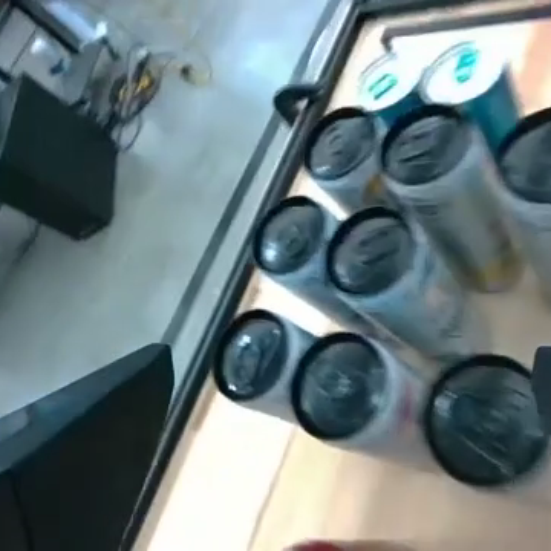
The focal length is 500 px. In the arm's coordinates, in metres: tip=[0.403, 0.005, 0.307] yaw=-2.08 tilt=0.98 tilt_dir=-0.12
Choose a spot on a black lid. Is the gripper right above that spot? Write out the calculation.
Black lid: pixel (485, 435)
Where the gripper would land: (478, 456)
Error right in the picture ≈ 0.004 m
Error up in the picture ≈ 0.008 m
Picture right, in the arm's axes = (cos(yaw), sin(yaw)) = (cos(-2.08), sin(-2.08)) = (-0.487, -0.873)
Picture up, in the arm's axes = (-sin(yaw), cos(yaw)) = (0.873, -0.487)
Move = error right * picture right + error up * picture up = 0.004 * (-0.487, -0.873) + 0.008 * (0.873, -0.487) = (0.005, -0.007) m
New position = tip + move = (0.403, 0.005) + (0.005, -0.007) = (0.408, -0.002) m
Distance to move = sqrt(0.005^2 + (-0.007)^2) = 0.009 m
Lined up (within 0.02 m)? 0.009 < 0.02, so yes
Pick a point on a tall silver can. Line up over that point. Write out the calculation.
Tall silver can: pixel (391, 276)
Where the gripper would land: (478, 456)
Error right in the picture ≈ -0.029 m
Error up in the picture ≈ 0.090 m
Picture right, in the arm's axes = (cos(yaw), sin(yaw)) = (cos(-2.08), sin(-2.08)) = (-0.487, -0.873)
Picture up, in the arm's axes = (-sin(yaw), cos(yaw)) = (0.873, -0.487)
Move = error right * picture right + error up * picture up = -0.029 * (-0.487, -0.873) + 0.090 * (0.873, -0.487) = (0.093, -0.019) m
New position = tip + move = (0.403, 0.005) + (0.093, -0.019) = (0.496, -0.014) m
Distance to move = sqrt(0.093^2 + (-0.019)^2) = 0.095 m
Lined up to begin with (within 0.02 m)? 0.095 >= 0.02, so no
